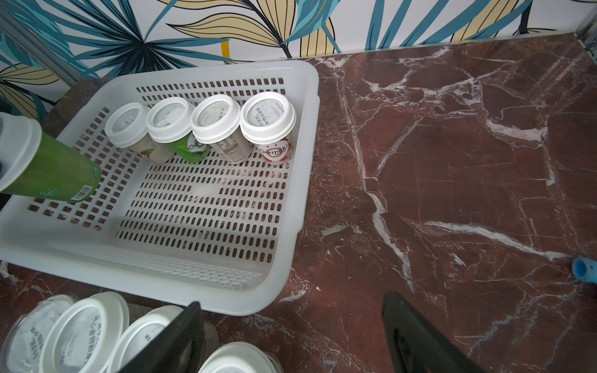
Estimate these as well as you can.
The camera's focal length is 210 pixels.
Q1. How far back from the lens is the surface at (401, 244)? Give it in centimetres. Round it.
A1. About 24 cm

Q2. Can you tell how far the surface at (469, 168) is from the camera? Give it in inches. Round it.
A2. About 11 in

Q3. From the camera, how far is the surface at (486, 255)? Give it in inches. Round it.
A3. About 9 in

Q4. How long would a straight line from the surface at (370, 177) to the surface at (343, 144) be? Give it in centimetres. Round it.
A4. About 7 cm

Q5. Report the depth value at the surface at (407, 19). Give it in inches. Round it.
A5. About 15 in

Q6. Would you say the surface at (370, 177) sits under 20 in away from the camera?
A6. Yes

